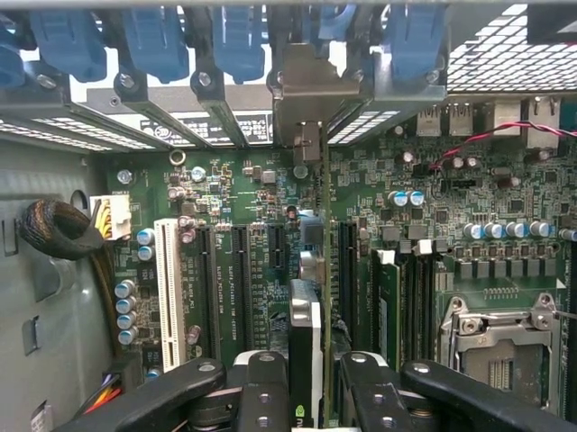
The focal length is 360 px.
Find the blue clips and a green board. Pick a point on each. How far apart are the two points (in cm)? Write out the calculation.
Blue clips: pixel (149, 40), depth ≈ 7.8 cm
Green board: pixel (261, 181), depth ≈ 20.4 cm
Difference in the image plane ≈ 2.4 cm
Depth difference = 20.4 − 7.8 = 12.6 cm
Straight-line distance = √(difference in the image plane² + depth difference²) = √(2.4² + 12.6²) = 12.8 cm
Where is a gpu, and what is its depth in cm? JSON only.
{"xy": [305, 333], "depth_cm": 12.5}
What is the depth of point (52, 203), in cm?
14.9
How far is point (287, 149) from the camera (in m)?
0.203
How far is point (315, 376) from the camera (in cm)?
12.5
